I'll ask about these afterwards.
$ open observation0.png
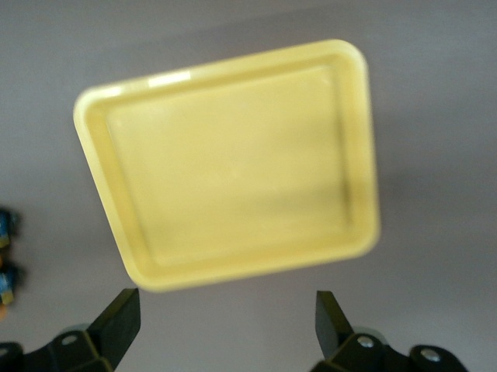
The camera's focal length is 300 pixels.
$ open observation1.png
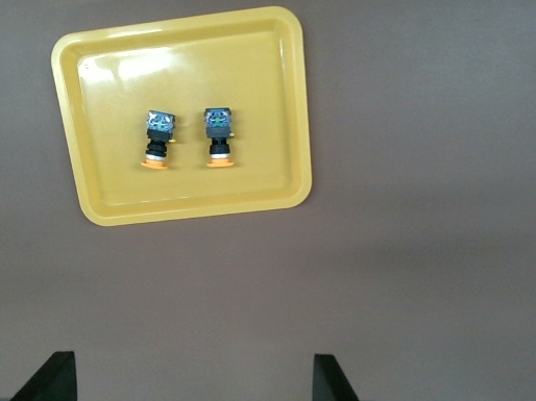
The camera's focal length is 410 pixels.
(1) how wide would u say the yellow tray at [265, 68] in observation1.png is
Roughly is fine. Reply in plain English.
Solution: The span of the yellow tray at [265, 68] in observation1.png from edge to edge is 333 millimetres.
